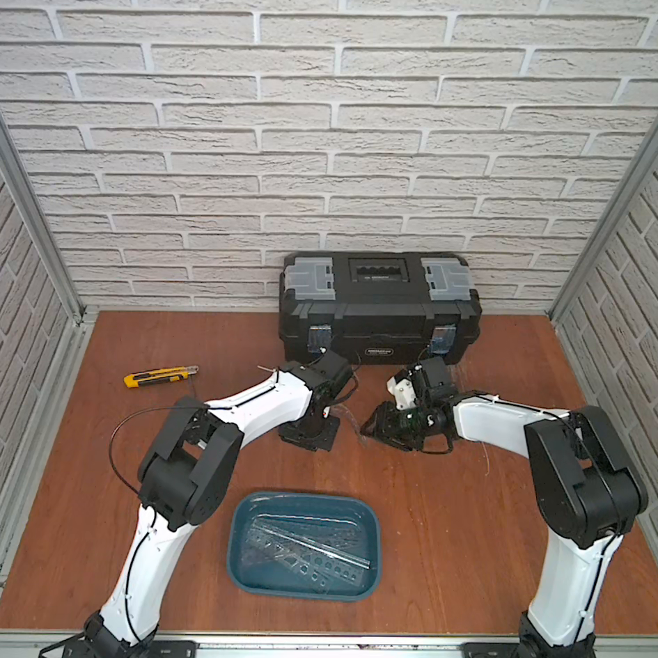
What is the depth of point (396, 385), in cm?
96.5
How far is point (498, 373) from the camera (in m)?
1.12
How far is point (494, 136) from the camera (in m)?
0.94
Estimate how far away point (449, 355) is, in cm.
107.8
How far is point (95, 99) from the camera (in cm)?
88.5
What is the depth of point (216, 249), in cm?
113.8
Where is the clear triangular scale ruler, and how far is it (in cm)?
(315, 562), 85.4 cm
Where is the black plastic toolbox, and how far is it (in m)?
(412, 308), 1.007 m
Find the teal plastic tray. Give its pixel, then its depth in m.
(282, 544), 0.872 m
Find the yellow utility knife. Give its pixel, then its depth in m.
(158, 374), 1.104 m
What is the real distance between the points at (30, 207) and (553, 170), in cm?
104.2
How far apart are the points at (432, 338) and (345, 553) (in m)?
0.46
